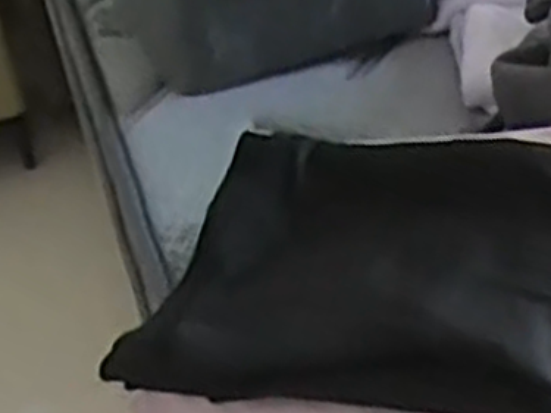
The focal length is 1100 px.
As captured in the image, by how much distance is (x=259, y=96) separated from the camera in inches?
41.44

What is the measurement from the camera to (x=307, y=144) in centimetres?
66.1

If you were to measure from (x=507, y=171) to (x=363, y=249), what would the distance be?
96 mm

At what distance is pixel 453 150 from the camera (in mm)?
625

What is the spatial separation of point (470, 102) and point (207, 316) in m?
0.457

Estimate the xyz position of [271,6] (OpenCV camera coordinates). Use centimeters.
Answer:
(-0.3, -18.4, 102.1)

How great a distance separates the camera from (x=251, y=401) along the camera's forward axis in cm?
54.8

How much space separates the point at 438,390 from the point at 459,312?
0.143 feet

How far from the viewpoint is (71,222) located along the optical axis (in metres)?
2.013

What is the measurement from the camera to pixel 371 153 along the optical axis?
0.645 m

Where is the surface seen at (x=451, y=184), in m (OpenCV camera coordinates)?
(0.099, -0.012, 0.610)

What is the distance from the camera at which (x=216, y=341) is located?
54.3 cm

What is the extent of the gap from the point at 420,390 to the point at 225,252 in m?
0.147

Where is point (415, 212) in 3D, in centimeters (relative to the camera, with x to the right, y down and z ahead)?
(7.7, 0.3, 60.2)

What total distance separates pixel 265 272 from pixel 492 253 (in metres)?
0.120

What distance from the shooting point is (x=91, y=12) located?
4.158ft

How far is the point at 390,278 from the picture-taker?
55.9cm

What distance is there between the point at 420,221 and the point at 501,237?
0.151ft
